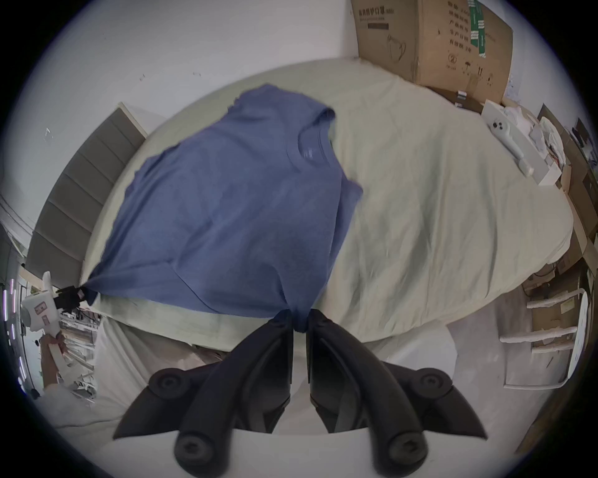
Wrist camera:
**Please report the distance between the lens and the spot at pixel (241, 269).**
195 mm.

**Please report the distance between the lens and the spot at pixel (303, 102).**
312 mm.

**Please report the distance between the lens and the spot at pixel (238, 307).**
178 mm.

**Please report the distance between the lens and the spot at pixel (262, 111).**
338 mm.

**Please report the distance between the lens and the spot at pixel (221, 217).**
231 mm.

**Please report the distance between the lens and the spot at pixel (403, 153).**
218 mm.

